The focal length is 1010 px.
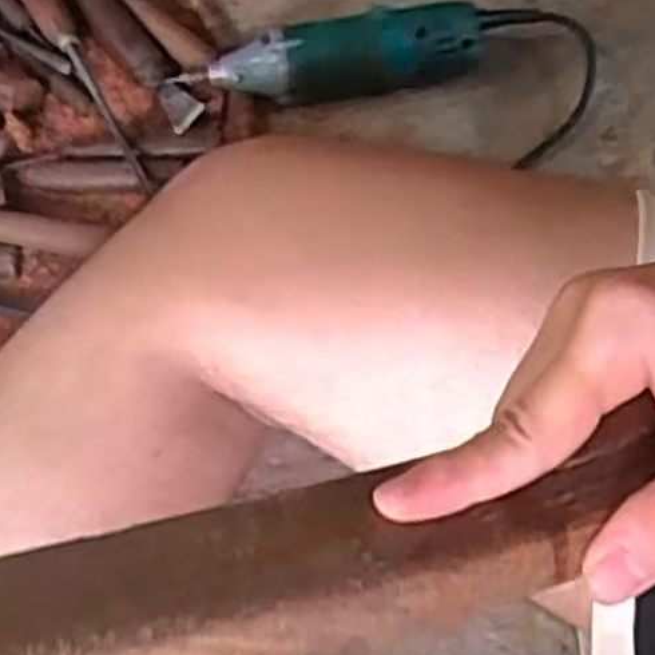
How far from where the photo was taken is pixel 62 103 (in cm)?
67.3

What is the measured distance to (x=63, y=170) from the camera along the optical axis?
0.650 m

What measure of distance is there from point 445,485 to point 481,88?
50.0 cm

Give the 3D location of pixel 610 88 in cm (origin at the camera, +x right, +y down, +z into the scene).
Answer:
(19.8, -16.8, 71.6)

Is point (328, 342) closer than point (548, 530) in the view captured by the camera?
No

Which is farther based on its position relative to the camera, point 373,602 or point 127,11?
point 127,11

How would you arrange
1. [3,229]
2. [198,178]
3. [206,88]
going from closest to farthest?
[198,178], [3,229], [206,88]

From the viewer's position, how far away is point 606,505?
27.9cm

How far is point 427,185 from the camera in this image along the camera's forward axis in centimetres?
45.7

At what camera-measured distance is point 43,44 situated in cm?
67.4

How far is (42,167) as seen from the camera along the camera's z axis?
2.124 ft

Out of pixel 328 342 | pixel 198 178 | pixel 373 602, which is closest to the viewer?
pixel 373 602

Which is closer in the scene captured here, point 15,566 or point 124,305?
point 15,566

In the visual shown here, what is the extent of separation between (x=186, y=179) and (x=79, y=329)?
0.098 meters

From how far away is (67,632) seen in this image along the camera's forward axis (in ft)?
0.787

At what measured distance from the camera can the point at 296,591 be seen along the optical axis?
0.829ft

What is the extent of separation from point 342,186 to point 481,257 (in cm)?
7.1

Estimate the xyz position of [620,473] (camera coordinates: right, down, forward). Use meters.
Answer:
(0.081, 0.040, 0.286)

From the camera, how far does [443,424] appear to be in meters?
0.439

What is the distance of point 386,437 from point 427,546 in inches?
7.29

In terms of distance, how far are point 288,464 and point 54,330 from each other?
0.178 m

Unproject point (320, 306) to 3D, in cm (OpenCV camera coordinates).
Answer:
(-0.3, -0.9, 44.3)

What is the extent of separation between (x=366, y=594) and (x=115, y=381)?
0.744 ft
